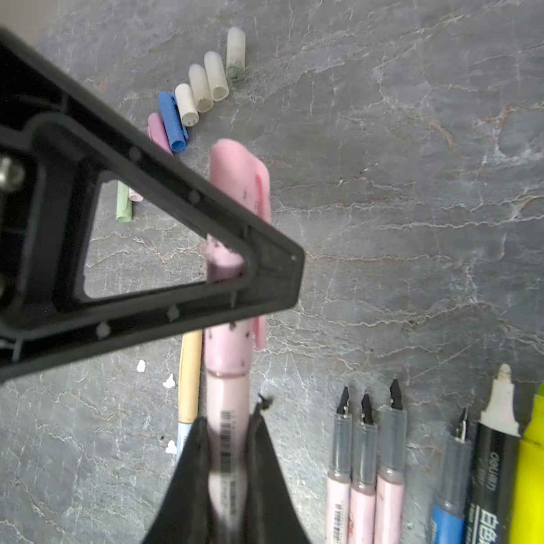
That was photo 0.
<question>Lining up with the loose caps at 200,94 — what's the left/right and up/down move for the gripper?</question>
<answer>I'd say 1.8 cm to the left and 8.8 cm up.</answer>
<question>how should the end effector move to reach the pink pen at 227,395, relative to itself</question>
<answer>Roughly 0.1 cm to the right, 2.1 cm up and 0.4 cm back.</answer>
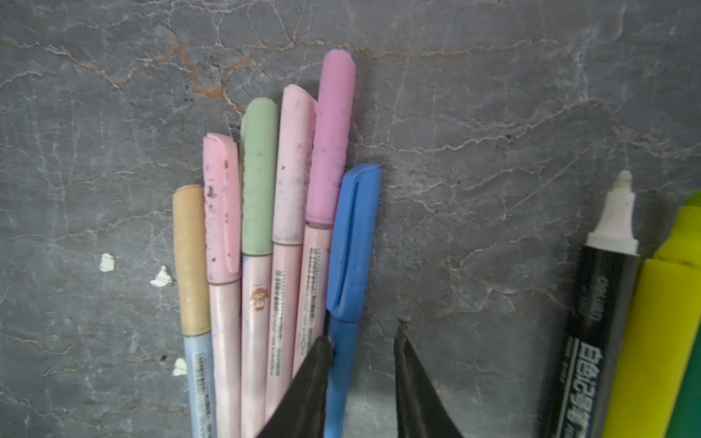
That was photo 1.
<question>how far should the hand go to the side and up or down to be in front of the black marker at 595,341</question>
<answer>Shift 8.1 cm to the right and 1.2 cm up.</answer>
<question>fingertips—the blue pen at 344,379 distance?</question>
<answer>Around 1.3 cm to the blue pen at 344,379.</answer>
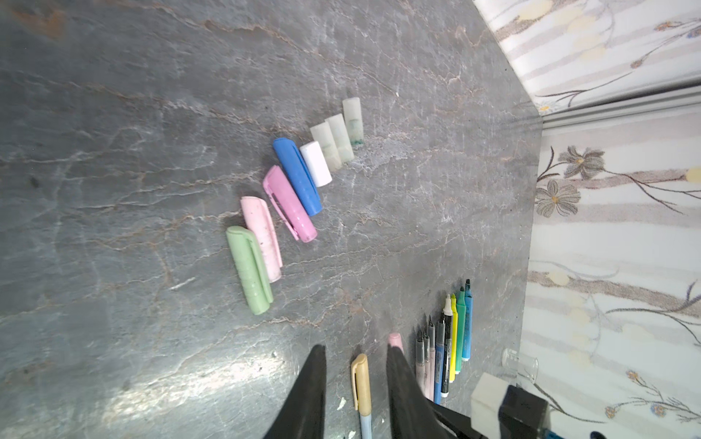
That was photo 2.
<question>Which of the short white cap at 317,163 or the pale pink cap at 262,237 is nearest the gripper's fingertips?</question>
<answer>The pale pink cap is the nearer one.</answer>
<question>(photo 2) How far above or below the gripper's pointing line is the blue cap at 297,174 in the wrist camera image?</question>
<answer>Moving 3.3 cm up aligns it.</answer>
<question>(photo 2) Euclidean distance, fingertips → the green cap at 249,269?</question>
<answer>9.8 cm from the fingertips.</answer>
